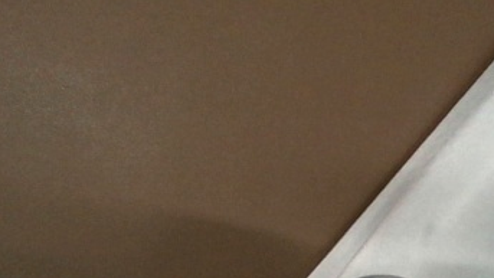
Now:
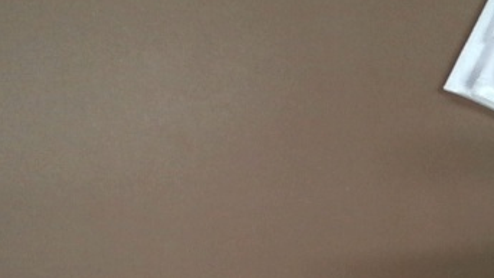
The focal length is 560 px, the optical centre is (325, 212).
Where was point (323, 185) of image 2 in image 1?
out of view
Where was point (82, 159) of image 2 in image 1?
out of view
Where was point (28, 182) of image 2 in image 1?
out of view
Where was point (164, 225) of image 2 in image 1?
out of view
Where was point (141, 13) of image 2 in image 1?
out of view
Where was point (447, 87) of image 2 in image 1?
out of view
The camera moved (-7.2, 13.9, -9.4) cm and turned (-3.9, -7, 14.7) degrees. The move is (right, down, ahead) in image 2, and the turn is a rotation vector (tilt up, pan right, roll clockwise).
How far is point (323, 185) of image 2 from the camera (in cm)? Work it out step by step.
In image 1: out of view, so can't triangulate
Estimated depth ≈ 37.8 cm
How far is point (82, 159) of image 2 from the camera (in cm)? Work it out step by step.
In image 1: out of view, so can't triangulate
Estimated depth ≈ 38.0 cm
